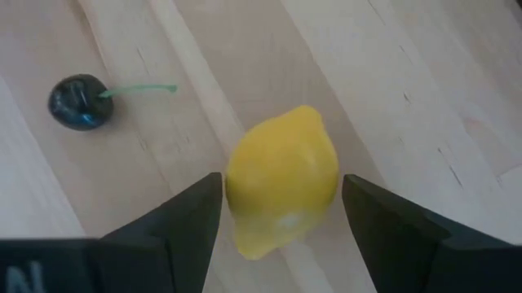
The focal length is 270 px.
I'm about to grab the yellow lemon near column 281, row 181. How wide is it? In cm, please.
Approximately 4.6 cm
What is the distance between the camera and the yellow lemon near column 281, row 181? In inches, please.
Approximately 3.7 in
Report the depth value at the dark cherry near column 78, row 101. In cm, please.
Approximately 11.6 cm
